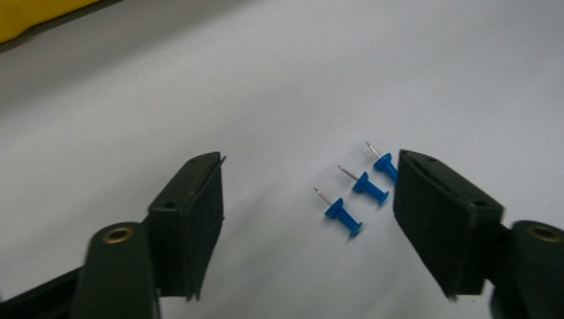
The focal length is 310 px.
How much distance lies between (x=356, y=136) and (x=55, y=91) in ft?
0.49

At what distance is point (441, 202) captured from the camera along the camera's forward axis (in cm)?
7.5

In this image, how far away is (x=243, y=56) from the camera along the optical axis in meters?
0.17

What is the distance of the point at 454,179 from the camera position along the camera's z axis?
0.08 meters

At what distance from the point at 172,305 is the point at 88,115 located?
9.8cm

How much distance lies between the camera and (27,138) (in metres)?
0.14

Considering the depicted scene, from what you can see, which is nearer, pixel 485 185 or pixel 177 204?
pixel 177 204

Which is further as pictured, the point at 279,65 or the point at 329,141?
the point at 279,65

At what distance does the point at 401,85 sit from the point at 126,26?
0.16 meters

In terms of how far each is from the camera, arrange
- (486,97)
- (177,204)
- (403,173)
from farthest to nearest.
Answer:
(486,97)
(403,173)
(177,204)

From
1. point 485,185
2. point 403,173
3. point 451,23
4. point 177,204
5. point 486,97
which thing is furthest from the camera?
point 451,23

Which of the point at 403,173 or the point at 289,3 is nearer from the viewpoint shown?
the point at 403,173

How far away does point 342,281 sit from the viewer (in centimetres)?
10.7

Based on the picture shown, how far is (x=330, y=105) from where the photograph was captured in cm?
14.8

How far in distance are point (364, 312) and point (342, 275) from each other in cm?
1.3

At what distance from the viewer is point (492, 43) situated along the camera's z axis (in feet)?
0.57

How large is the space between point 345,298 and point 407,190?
0.04m

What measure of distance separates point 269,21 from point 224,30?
0.03m

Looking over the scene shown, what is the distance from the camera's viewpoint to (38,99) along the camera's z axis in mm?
146

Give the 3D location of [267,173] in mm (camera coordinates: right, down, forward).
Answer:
(-6, 6, 128)

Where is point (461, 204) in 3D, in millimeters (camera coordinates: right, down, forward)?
(40, 10, 68)

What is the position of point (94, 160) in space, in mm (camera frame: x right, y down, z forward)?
(-80, 1, 130)

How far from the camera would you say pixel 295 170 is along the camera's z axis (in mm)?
129
